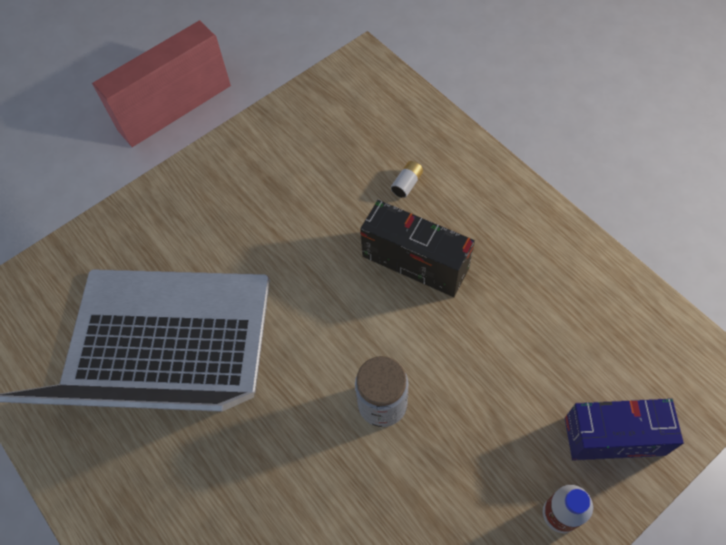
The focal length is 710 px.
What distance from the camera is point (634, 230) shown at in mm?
1969

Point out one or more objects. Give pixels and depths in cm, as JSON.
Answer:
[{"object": "bottle", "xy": [567, 509], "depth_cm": 91.5}, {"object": "battery", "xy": [407, 179], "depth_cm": 124.0}, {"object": "jar", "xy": [381, 391], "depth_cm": 97.7}, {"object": "box", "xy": [416, 247], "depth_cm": 110.2}]

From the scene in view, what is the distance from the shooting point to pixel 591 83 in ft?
7.286

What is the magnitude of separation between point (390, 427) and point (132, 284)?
0.496 m

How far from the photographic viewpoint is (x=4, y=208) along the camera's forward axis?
2091mm

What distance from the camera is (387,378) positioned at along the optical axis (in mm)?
985

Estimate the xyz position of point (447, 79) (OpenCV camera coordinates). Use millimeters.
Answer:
(271, -616, 2252)

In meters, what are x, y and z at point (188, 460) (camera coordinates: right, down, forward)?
(-0.262, 0.281, 1.059)

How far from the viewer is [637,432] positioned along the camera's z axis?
0.976m

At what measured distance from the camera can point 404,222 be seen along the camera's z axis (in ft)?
3.688

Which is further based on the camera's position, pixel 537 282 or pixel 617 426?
pixel 537 282

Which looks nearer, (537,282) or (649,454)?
(649,454)

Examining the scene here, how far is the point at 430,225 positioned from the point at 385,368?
25.6cm

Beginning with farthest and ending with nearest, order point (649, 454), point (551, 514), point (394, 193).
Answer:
point (394, 193)
point (649, 454)
point (551, 514)

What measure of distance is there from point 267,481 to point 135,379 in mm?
267

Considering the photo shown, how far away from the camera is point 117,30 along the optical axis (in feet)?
7.921

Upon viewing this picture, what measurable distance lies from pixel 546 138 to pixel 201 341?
54.55 inches

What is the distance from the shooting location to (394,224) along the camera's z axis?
112.3 cm
